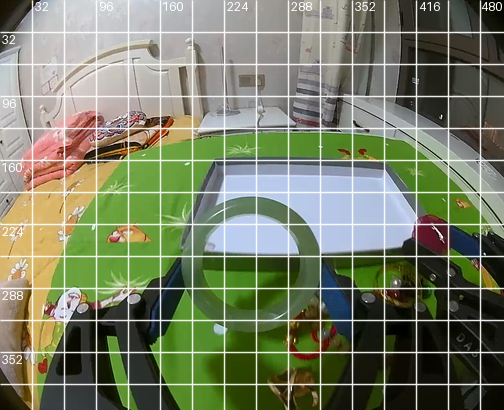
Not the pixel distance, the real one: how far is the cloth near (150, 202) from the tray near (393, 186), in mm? 381
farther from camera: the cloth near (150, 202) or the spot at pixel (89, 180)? spot at pixel (89, 180)
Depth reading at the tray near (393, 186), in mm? 257
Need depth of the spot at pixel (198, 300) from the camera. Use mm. 92
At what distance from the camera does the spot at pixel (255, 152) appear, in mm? 375
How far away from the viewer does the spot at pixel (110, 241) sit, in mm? 214
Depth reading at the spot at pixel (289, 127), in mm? 1002
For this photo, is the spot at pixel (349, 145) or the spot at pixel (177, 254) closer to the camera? spot at pixel (177, 254)
